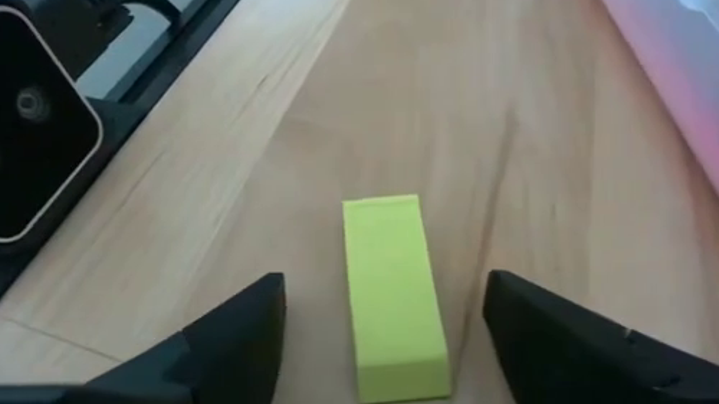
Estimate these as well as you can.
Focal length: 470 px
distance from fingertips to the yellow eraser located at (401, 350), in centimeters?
That's about 2.2 centimeters.
